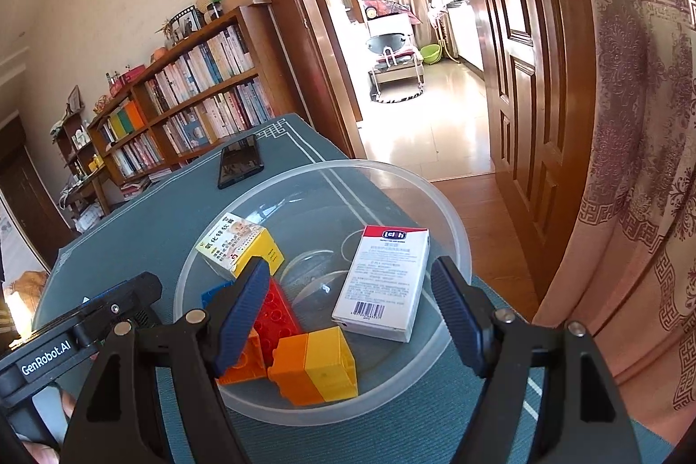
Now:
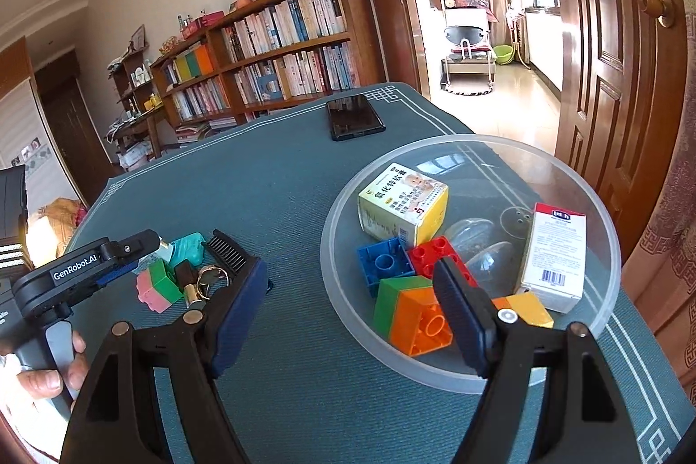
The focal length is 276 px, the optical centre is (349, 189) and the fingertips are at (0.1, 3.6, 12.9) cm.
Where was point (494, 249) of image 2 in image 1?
[329, 279]
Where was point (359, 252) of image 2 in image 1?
[202, 297]
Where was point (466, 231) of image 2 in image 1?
[304, 264]
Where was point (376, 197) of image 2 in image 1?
[206, 248]
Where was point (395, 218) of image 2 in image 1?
[219, 265]
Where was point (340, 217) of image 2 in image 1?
[192, 268]
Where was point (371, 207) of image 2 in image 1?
[205, 257]
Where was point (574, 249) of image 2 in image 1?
[402, 273]
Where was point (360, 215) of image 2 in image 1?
[207, 263]
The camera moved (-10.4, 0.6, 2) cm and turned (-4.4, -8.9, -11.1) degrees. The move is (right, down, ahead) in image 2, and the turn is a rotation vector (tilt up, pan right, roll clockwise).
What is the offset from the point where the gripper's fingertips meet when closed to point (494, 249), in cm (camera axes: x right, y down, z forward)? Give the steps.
Match in image 1: (329, 279)
Lens distortion: too large to triangulate
Depth ≈ 17.8 cm
Right of the camera ≈ 10.6 cm
Down from the camera ≈ 4.4 cm
From the fingertips = (right, down, depth) - fingertips = (10.6, 4.4, 17.8) - (0.1, 3.6, 12.9) = (10.5, 0.8, 4.9) cm
Is that point where the fingertips would close? no
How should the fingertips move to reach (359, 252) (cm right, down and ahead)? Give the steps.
Match in image 1: (202, 297)
Lens distortion: too large to triangulate
Depth ≈ 18.3 cm
Right of the camera = (x - centre x) · depth / focal length = (359 - 349) · 18.3 / 276 = 0.7 cm
Down from the camera = (y - centre y) · depth / focal length = (252 - 189) · 18.3 / 276 = 4.2 cm
From the fingertips = (right, down, depth) - fingertips = (0.7, 4.2, 18.3) - (0.1, 3.6, 12.9) = (0.6, 0.6, 5.4) cm
Is that point where the fingertips would close? no
